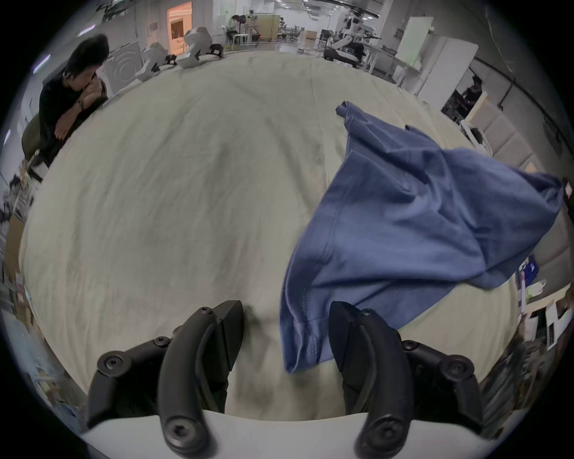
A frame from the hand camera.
How distant is point 180,187 from point 176,233? Report lengths in cm. Round it.
Roughly 4 cm.
Figure out whether point 421,238 or point 180,187 is nearer the camera.
The nearer one is point 180,187.
For this image, determine the depth of point 176,233. Report lengths in cm. Round it.
The camera is 11 cm from point 176,233.
